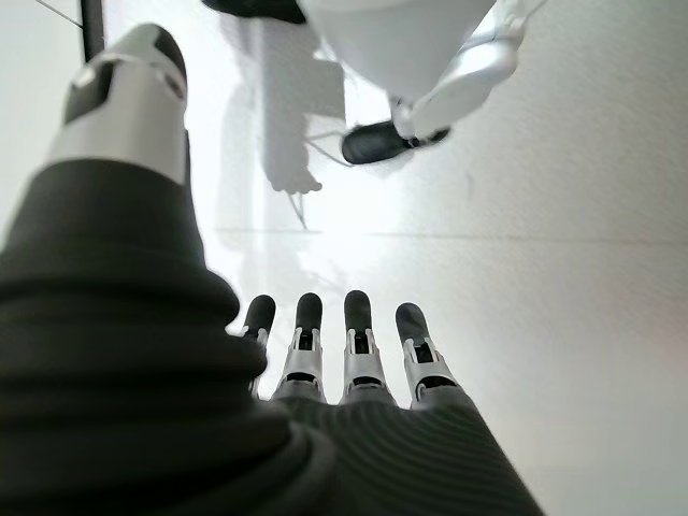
Q1. Estimate the camera's range to the spot at pixel 214,25.
[a] 0.159 m [b] 0.298 m [c] 1.047 m [d] 0.559 m
A1. d

Q2. Could you estimate how far the spot at pixel 31,140 is from the camera?
[a] 0.429 m [b] 0.668 m
A2. a

Q3. How far away from the viewer does the spot at pixel 354,173 sit?
[a] 0.297 m [b] 0.605 m
A3. b

Q4. Depth reading at the spot at pixel 528,73?
[a] 1.277 m [b] 0.593 m
A4. b

